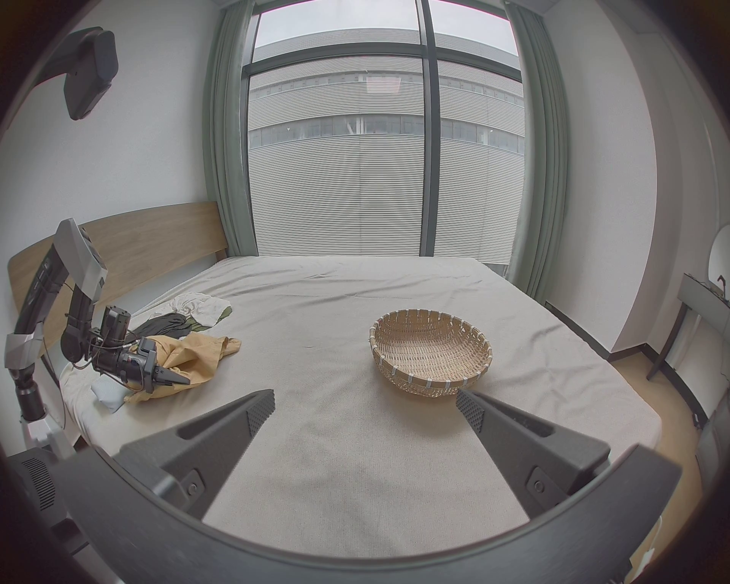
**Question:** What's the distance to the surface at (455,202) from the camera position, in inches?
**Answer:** 49.0

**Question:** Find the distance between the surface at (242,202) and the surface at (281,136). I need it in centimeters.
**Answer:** 58.3

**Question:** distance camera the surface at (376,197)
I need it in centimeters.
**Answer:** 135.4

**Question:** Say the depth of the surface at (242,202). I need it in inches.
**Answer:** 49.4

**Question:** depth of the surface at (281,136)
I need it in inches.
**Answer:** 46.4

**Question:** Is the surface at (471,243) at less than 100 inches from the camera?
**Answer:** yes

